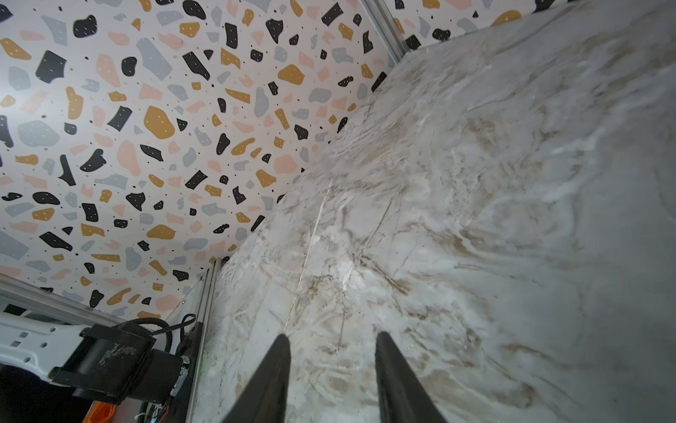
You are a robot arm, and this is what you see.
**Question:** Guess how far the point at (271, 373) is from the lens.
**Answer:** Close to 7.1 cm.

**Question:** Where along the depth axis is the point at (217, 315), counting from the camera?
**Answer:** 46.5 cm, roughly.

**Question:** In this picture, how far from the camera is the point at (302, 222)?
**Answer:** Estimated at 44.3 cm.

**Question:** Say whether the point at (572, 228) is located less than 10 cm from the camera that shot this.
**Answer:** no

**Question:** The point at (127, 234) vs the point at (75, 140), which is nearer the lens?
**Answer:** The point at (75, 140) is closest.

